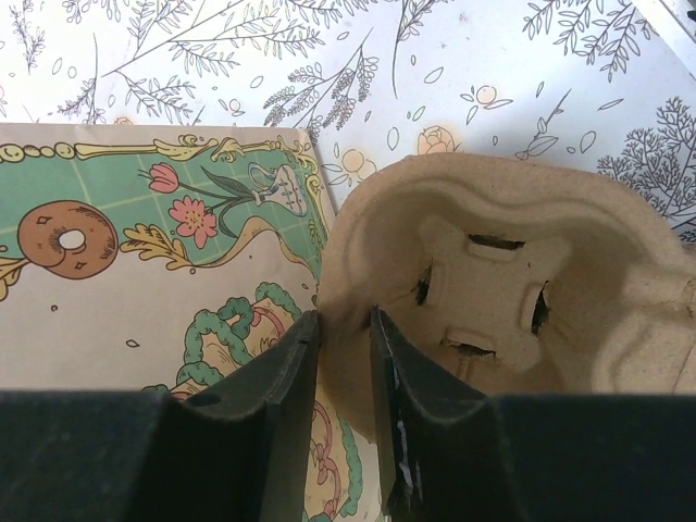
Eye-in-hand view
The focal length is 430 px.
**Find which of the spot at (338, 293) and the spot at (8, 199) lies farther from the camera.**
The farther one is the spot at (338, 293).

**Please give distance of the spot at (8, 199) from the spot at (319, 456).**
approx 12.3cm

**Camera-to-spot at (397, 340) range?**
About 11.2cm from the camera.

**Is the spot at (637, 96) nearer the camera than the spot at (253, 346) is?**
nope

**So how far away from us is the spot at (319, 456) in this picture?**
Roughly 15.6cm from the viewpoint.

